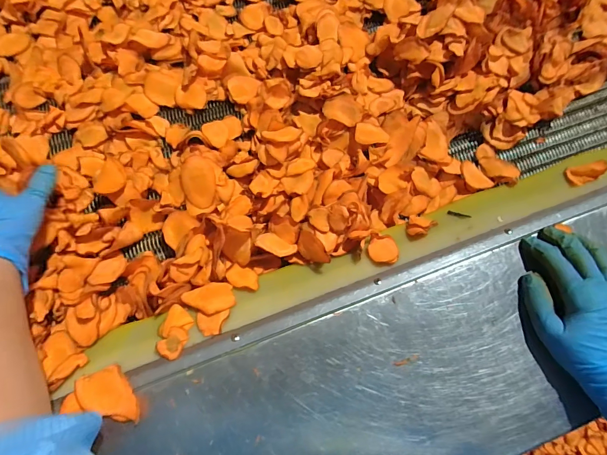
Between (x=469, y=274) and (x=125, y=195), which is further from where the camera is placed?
(x=125, y=195)

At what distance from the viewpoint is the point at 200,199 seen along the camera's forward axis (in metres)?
0.431

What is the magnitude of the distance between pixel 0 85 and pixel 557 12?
0.843m

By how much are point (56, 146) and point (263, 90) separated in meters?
0.299

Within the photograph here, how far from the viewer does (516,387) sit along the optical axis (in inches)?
13.26

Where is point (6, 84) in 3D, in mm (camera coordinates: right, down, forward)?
(-441, -213, 506)

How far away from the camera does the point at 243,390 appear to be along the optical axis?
1.109ft

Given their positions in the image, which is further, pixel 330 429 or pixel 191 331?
pixel 191 331

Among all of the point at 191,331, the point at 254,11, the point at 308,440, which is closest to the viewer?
the point at 308,440

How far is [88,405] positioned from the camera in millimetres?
321

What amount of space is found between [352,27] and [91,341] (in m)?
0.536

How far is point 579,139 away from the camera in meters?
0.505

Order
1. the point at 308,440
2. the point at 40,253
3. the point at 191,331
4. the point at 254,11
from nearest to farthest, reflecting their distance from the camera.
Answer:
the point at 308,440 < the point at 191,331 < the point at 40,253 < the point at 254,11

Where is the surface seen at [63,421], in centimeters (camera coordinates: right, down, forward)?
(-18.1, 14.7, 25.8)

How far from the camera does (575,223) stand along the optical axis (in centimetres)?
38.9

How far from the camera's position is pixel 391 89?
18.88 inches

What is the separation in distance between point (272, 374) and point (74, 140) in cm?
41.1

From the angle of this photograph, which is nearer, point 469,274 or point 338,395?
point 338,395

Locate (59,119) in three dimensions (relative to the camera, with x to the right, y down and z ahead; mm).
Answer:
(-343, -152, 479)

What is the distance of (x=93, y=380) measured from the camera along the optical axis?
336mm

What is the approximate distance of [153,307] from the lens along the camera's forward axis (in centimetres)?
38.9

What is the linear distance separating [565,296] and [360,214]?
0.711 ft

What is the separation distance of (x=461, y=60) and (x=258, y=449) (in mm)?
508
